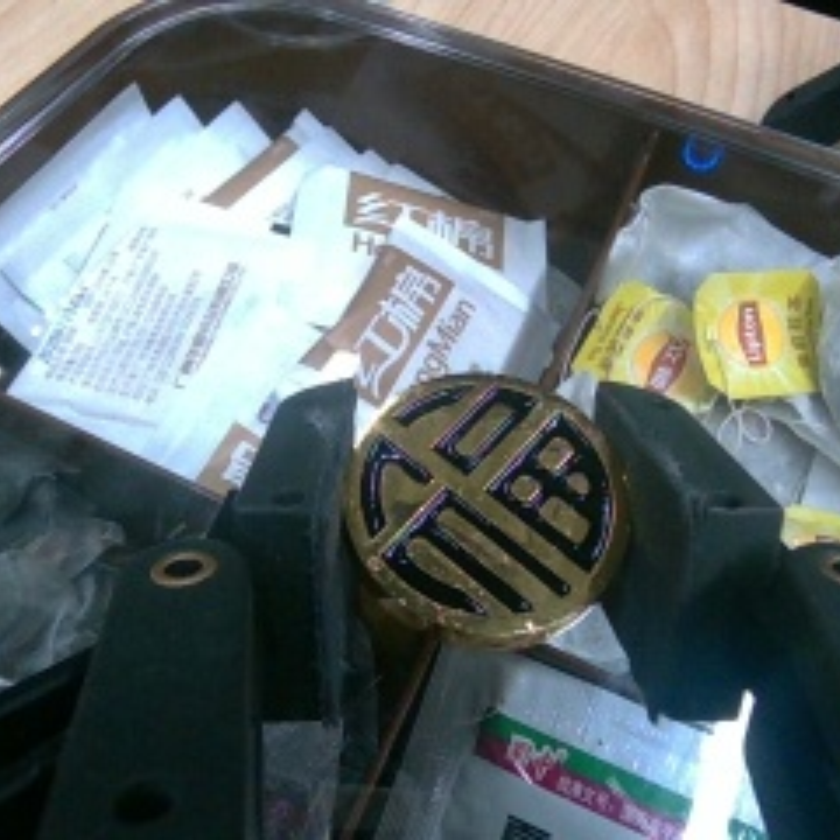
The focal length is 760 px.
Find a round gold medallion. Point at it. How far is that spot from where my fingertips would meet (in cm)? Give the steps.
Where the fingertips would meet: pixel (467, 471), depth ≈ 11.4 cm
Round gold medallion: pixel (488, 516), depth ≈ 8.3 cm
Ahead = object depth − fingertip depth = 8.3 − 11.4 = -3.1 cm
Right of the fingertips ≈ 0.0 cm
Down from the fingertips ≈ 0.3 cm
Total distance = √(ahead² + right² + down²) = √((-3.1)² + 0.0² + 0.3²) = 3.1 cm
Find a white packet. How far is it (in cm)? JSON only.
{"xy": [257, 194], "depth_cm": 19.5}
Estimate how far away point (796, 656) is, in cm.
6.6
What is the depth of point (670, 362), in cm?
16.9
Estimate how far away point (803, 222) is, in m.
0.17
